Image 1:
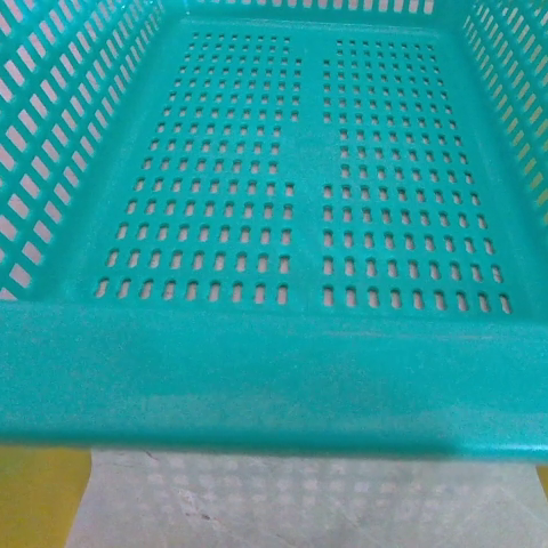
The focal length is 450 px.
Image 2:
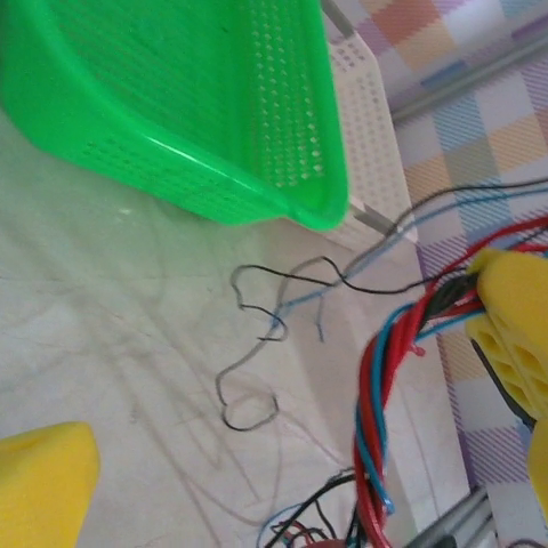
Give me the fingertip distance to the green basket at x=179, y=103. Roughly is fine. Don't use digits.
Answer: Thirty-five centimetres
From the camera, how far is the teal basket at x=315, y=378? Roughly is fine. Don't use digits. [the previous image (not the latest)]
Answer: Six centimetres
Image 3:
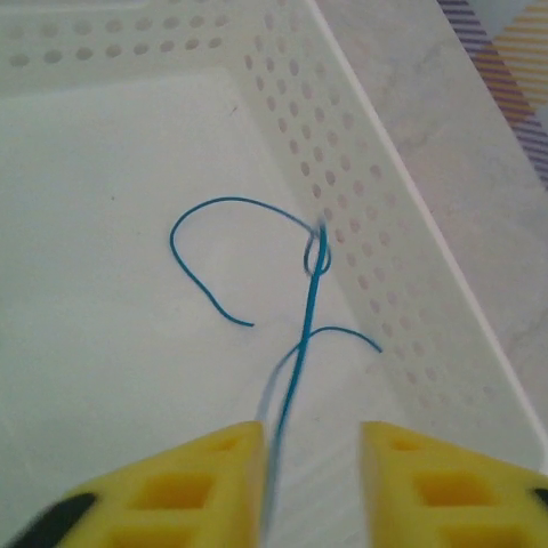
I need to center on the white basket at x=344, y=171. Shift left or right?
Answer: Right
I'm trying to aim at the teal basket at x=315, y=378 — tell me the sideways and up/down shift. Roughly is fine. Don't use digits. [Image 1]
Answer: Right: zero centimetres / up: three centimetres
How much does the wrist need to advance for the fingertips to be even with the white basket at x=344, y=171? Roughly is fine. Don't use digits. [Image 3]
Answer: Seventeen centimetres
